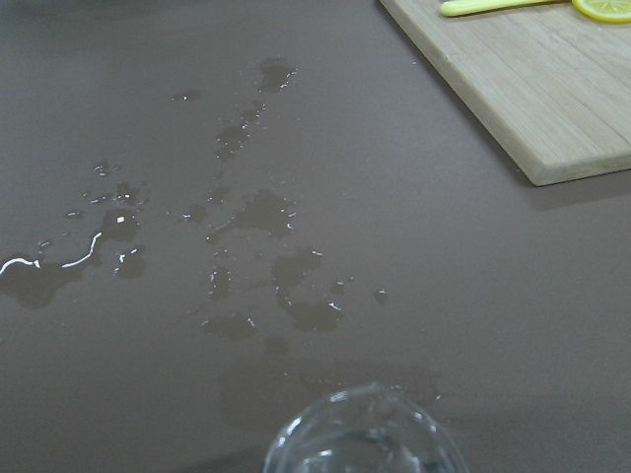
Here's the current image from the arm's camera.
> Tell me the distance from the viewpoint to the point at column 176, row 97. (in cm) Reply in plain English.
The point at column 176, row 97 appears at a camera distance of 37.8 cm.
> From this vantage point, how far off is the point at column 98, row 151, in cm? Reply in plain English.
The point at column 98, row 151 has a depth from the camera of 33.2 cm.
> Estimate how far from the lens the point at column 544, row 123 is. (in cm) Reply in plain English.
The range from the camera to the point at column 544, row 123 is 30.4 cm.
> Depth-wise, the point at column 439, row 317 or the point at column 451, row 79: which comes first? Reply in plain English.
Measured from the camera, the closer of the point at column 439, row 317 and the point at column 451, row 79 is the point at column 439, row 317.
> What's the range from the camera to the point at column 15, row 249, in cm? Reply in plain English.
In camera coordinates, the point at column 15, row 249 has a depth of 26.8 cm.
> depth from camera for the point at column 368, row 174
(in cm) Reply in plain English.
As far as I can tell, the point at column 368, row 174 is 30.3 cm from the camera.
